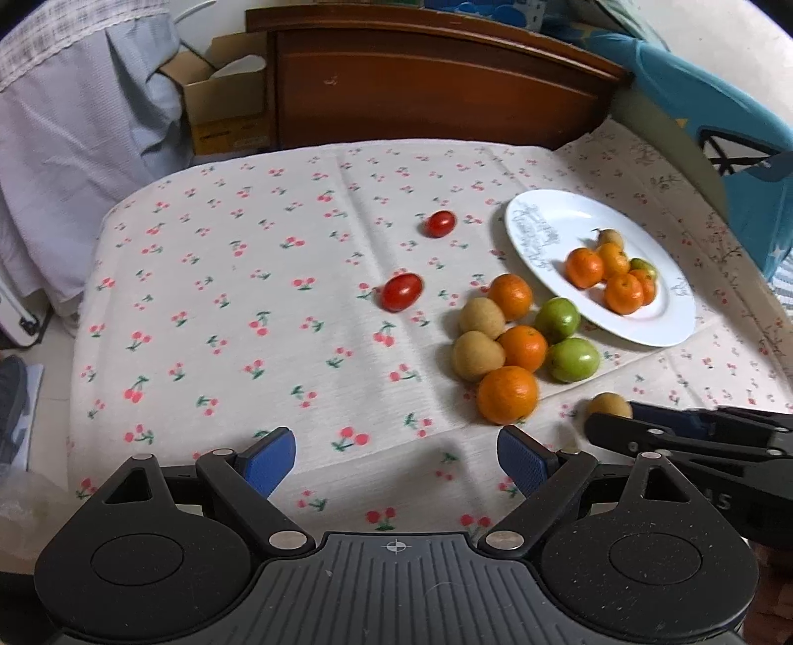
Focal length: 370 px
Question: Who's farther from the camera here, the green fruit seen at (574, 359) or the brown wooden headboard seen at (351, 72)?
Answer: brown wooden headboard

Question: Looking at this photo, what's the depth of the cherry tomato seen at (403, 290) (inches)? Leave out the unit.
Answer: 8.9

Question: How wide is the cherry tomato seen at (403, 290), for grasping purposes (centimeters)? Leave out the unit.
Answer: 2.0

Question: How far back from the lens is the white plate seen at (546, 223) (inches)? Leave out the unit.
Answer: 12.5

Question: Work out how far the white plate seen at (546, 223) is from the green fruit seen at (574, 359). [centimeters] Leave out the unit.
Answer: 17.1

